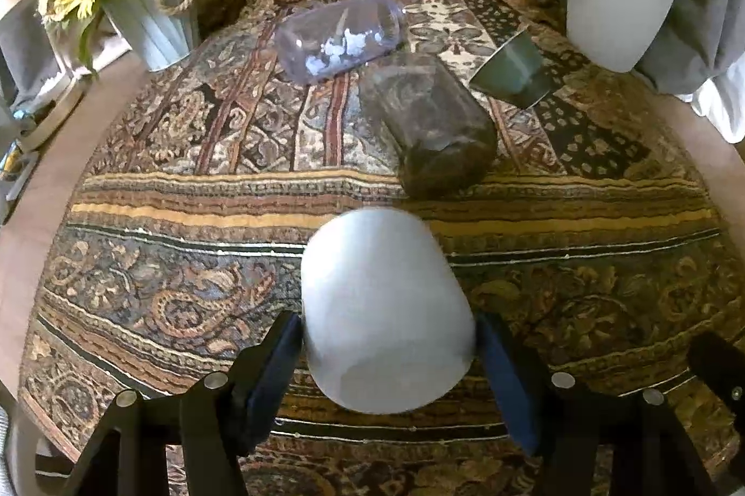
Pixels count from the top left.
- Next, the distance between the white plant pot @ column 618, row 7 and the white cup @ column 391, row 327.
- 40.3 cm.
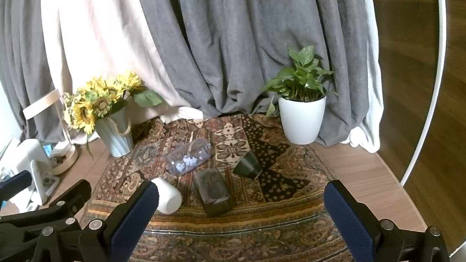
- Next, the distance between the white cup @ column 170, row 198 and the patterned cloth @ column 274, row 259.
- 23.9 cm.
